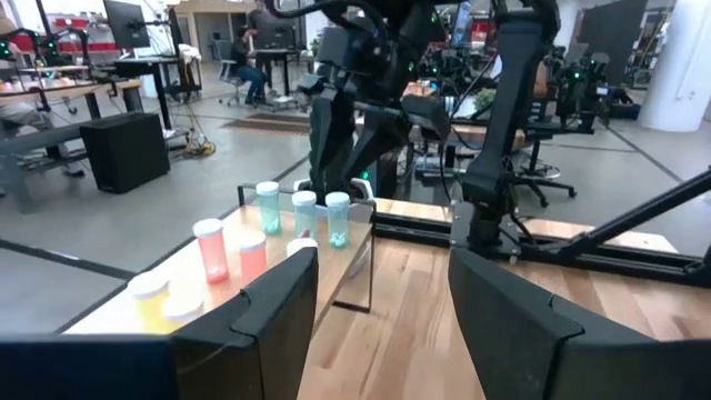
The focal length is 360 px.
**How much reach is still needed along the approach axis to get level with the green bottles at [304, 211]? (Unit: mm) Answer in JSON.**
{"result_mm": 284}

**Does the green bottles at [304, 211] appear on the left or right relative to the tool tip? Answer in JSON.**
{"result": "left"}

